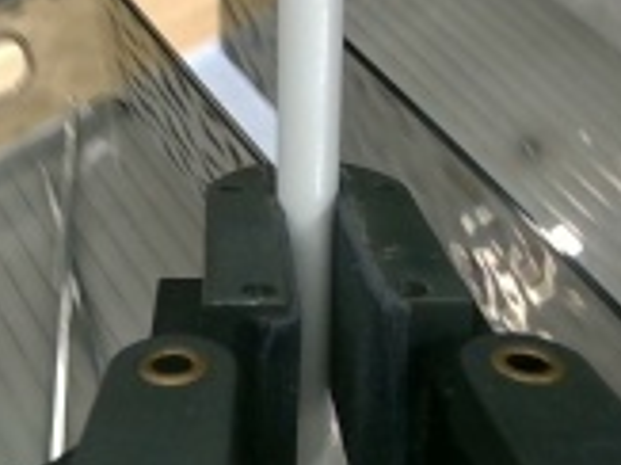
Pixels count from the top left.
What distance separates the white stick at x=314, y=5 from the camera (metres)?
Approximately 0.088 metres.

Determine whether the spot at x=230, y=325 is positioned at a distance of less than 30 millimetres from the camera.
No

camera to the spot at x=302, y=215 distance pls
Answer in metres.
About 0.096 metres from the camera.

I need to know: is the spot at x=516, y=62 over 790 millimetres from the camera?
No

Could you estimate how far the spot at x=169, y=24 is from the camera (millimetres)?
Roughly 390 millimetres.

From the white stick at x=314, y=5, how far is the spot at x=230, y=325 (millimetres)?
I'd say 35 millimetres.

